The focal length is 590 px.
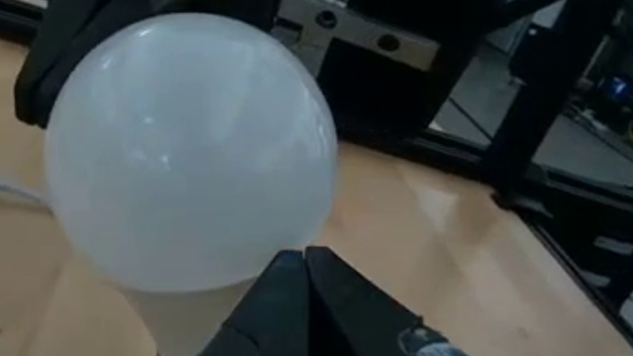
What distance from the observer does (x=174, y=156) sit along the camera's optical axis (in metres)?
0.103

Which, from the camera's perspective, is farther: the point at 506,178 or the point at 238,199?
the point at 506,178

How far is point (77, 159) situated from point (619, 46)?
19.127 feet

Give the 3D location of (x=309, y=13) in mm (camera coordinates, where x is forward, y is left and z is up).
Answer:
(181, 3, 50)

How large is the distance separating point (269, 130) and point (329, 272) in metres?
0.030

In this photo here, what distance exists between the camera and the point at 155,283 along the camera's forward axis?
10.8 cm

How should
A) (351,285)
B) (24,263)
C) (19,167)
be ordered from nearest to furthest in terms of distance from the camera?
(351,285) < (24,263) < (19,167)

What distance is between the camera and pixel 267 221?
4.32 inches

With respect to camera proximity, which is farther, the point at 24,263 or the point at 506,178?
the point at 506,178

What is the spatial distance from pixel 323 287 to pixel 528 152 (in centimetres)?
57.9

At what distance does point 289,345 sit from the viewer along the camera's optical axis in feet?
0.227

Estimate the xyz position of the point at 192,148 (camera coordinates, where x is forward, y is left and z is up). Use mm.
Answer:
(103, 22, 5)

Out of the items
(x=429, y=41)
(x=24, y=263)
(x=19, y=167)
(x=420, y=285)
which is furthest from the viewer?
(x=420, y=285)

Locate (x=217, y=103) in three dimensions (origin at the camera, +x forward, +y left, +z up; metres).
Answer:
(0.106, 0.018, 0.014)

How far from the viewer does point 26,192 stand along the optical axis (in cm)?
31.3

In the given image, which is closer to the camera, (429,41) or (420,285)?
(429,41)

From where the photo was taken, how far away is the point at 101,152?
102mm

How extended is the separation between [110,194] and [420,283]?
32.2 centimetres

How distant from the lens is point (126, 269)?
106 millimetres

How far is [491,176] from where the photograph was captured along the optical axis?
0.639 metres

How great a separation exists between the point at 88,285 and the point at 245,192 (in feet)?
0.651

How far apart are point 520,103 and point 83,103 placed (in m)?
0.564

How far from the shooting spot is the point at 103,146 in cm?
10.2
